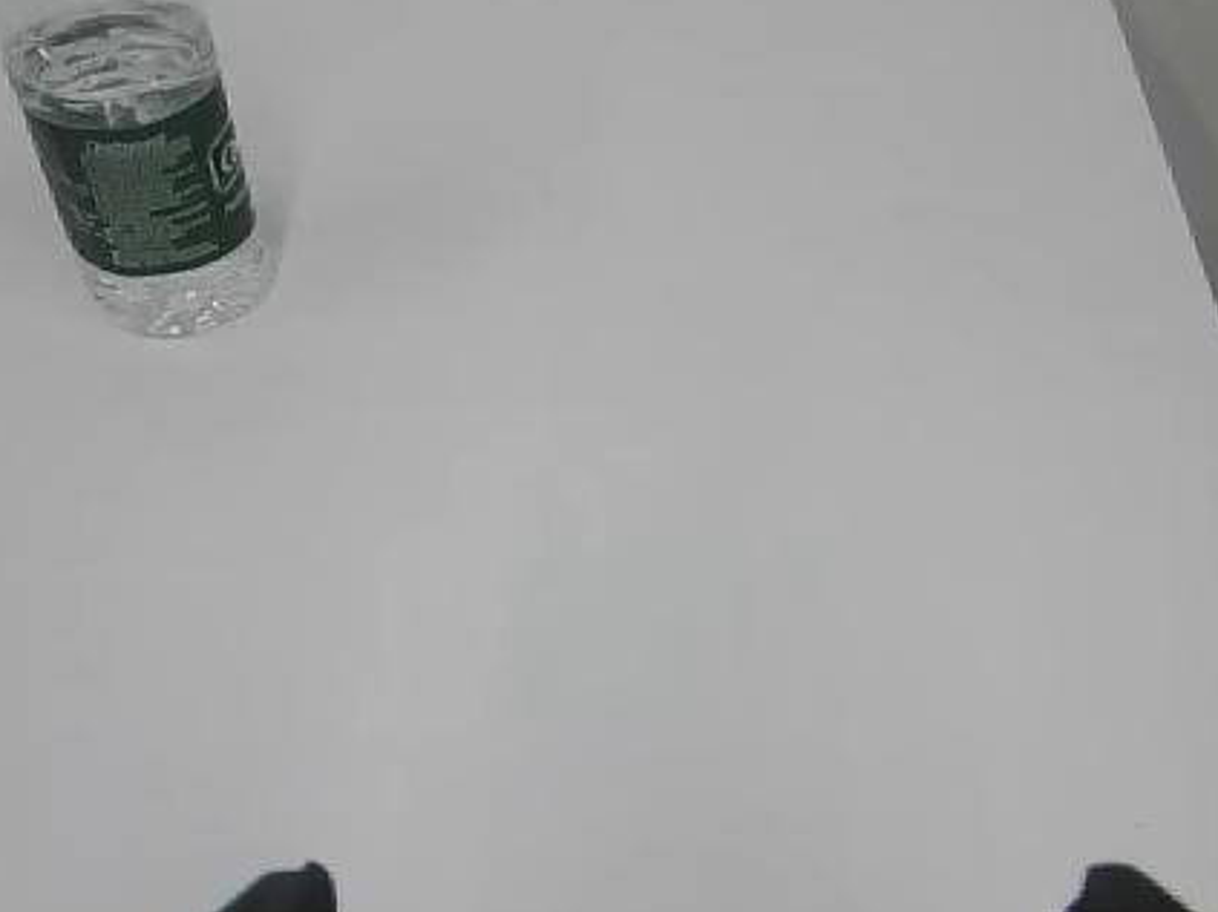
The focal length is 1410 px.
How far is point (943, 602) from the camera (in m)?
0.426
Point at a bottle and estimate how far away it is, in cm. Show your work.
Pixel: (110, 61)
Opposite edges: (43, 173), (228, 117)
Apparent size = √((228 − 43)² + (173 − 117)²) = 193 px
Actual size ≈ 5.9 cm
Depth = focal length × actual size / apparent size = 1410 × 5.9 / 193 = 43.1 cm
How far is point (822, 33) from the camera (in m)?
0.616
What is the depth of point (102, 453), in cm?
45.2
